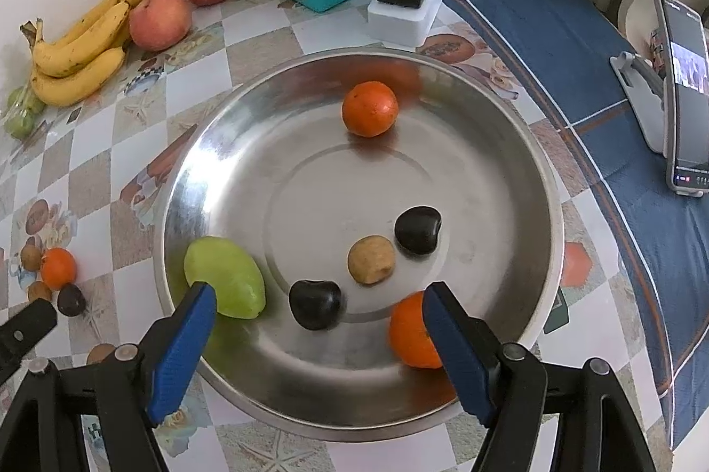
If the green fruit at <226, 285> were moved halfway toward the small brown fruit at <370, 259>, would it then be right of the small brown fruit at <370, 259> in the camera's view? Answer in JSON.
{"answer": "no"}

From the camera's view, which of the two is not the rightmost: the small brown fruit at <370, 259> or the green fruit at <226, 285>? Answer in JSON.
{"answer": "the green fruit"}

